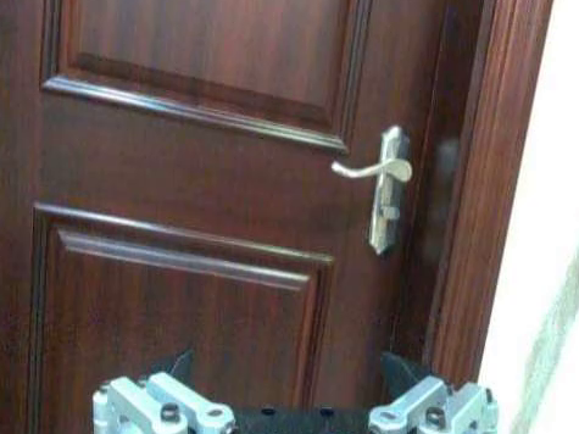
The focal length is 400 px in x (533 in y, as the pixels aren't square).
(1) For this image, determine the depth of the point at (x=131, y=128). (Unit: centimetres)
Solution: 57.6 centimetres
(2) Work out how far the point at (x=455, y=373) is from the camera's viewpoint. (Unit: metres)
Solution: 0.556 metres
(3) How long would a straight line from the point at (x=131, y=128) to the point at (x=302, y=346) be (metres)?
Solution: 0.372 metres
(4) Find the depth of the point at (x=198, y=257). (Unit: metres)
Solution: 0.612 metres
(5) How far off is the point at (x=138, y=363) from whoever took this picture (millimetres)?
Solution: 621 millimetres
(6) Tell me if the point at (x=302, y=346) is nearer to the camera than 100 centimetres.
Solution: yes
